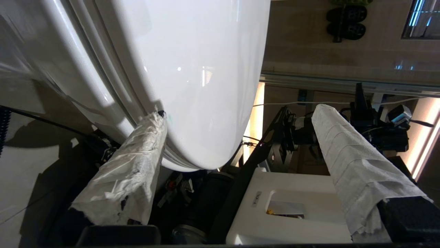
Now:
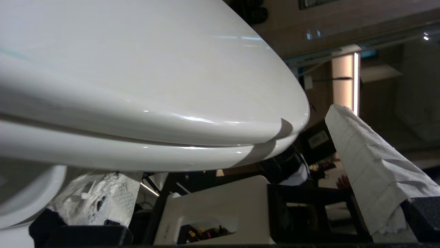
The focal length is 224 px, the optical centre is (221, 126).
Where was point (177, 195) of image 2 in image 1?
[264, 170]
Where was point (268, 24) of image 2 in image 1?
[360, 43]
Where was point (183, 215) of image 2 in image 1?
[274, 190]
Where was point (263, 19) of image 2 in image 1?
[358, 36]
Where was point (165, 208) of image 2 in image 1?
[252, 178]
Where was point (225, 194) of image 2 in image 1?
[322, 186]
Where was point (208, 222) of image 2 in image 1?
[294, 206]
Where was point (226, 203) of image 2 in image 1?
[324, 194]
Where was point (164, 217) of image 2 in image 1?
[252, 185]
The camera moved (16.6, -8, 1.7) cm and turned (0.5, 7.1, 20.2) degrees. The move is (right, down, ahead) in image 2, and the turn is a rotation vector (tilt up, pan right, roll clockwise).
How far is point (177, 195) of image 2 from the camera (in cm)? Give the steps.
In image 1: (264, 170)
Lens distortion: small
Corrected for the turn = (264, 170) rotated by (-0.5, -7.1, -20.2) degrees = (249, 159)
Parallax in x = 249 − 177 = 72 px
Pixels from centre = 249 − 221 = 28 px
Depth = (focal length × move right − pixels from centre × move ahead) ÷ parallax = (224 × 16.6 − 28 × 1.7) ÷ 72 = (3718.4 − 47.6) ÷ 72 = 3670.8 ÷ 72 = 51.0 cm
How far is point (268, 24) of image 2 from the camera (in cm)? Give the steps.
In image 1: (360, 43)
Lens distortion: small
Corrected for the turn = (360, 43) rotated by (-0.5, -7.1, -20.2) degrees = (291, 14)
Parallax in x = 291 − 268 = 23 px
Pixels from centre = 291 − 221 = 70 px
Depth = (focal length × move right − pixels from centre × move ahead) ÷ parallax = (224 × 16.6 − 70 × 1.7) ÷ 23 = (3718.4 − 119) ÷ 23 = 3599.4 ÷ 23 = 156.5 cm
